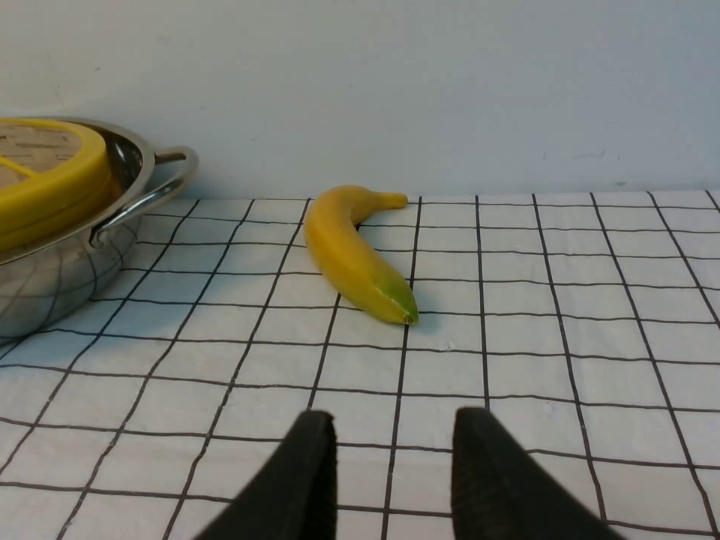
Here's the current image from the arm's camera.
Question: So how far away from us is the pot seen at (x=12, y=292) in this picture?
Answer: about 37.7 cm

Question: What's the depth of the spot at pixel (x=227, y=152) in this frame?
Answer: about 57.7 cm

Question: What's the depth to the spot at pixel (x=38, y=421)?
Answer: about 35.2 cm

